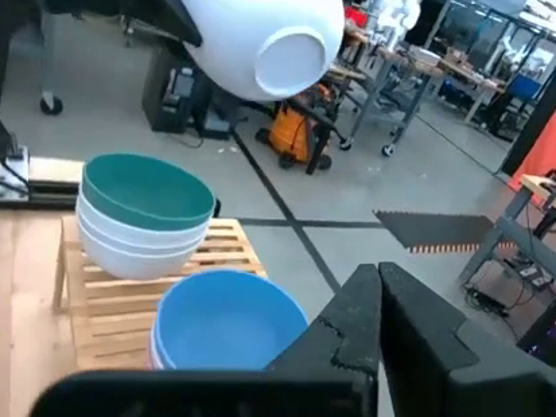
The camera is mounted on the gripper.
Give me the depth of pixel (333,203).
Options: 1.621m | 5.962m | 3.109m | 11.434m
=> 3.109m
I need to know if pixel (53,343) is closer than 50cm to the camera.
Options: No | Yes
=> No
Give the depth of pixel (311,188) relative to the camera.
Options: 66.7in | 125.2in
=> 125.2in
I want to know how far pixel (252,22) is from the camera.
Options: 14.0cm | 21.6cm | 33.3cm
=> 33.3cm
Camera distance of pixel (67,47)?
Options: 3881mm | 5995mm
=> 3881mm
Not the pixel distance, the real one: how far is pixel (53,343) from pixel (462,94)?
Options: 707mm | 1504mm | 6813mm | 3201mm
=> 6813mm
